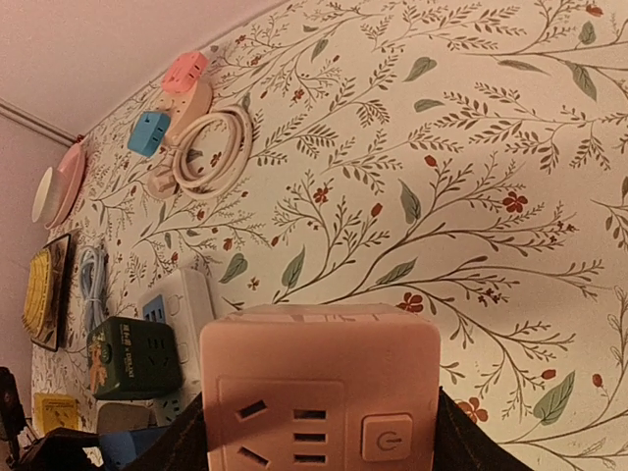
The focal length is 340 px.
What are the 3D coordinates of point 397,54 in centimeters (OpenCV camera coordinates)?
(7.0, -15.3, 25.3)

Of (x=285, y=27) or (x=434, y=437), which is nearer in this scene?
(x=434, y=437)

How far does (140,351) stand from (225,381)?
0.181 metres

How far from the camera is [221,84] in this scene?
0.374m

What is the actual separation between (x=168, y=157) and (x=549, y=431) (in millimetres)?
409

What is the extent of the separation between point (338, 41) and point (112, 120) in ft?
1.691

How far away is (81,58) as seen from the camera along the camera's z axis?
0.456 metres

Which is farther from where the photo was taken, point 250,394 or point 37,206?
point 37,206

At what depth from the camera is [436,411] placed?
0.074 m

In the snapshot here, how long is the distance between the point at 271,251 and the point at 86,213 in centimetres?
44.6

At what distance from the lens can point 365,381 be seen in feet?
0.243

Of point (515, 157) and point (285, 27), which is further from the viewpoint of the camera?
point (285, 27)

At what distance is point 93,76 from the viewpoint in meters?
0.506

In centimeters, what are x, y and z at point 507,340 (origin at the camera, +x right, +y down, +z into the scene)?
(10.7, 6.0, 15.9)

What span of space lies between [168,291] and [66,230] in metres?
0.478

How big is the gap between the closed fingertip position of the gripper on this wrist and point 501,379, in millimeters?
122

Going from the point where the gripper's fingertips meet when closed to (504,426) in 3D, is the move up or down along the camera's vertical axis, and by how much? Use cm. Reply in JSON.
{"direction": "down", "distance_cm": 5.5}

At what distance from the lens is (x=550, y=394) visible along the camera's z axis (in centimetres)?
13.7

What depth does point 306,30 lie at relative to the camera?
326mm

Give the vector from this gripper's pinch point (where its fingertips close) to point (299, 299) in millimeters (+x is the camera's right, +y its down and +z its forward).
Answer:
(-13, -5, 141)

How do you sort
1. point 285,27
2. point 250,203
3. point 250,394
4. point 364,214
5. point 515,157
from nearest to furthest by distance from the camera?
point 250,394 → point 515,157 → point 364,214 → point 250,203 → point 285,27

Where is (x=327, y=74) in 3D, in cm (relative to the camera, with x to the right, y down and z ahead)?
(1.1, -14.8, 28.7)

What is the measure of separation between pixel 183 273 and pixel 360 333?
0.733ft

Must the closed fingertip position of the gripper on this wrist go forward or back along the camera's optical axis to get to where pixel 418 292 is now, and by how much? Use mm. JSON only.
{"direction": "forward", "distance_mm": 101}

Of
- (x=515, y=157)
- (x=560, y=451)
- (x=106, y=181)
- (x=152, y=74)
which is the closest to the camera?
(x=560, y=451)

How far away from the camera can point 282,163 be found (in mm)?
281

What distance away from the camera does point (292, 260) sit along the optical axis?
9.71 inches
